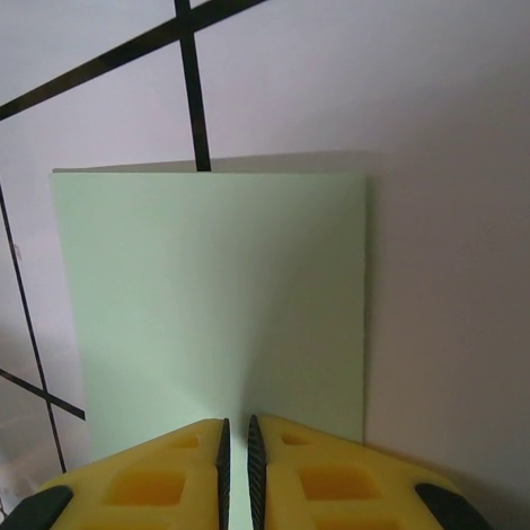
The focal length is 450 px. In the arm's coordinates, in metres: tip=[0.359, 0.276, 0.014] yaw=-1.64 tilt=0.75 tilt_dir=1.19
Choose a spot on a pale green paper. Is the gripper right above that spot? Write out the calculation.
Pale green paper: pixel (217, 284)
Going straight down, the gripper lands at: (252, 433)
Gap right in the image ≈ -0.007 m
Gap up in the image ≈ 0.033 m
Image right, in the arm's axes = (cos(yaw), sin(yaw)) = (cos(-1.64), sin(-1.64)) = (-0.069, -0.998)
Image up, in the arm's axes = (-sin(yaw), cos(yaw)) = (0.998, -0.069)
Move = gap right × image right + gap up × image up = -0.007 × (-0.069, -0.998) + 0.033 × (0.998, -0.069) = (0.033, 0.005) m
New position = tip + move = (0.359, 0.276) + (0.033, 0.005) = (0.392, 0.281) m
Length of the move = √(0.033² + 0.005²) = 0.033 m
Lined up (within 0.02 m)? 0.033 ≥ 0.02, so no
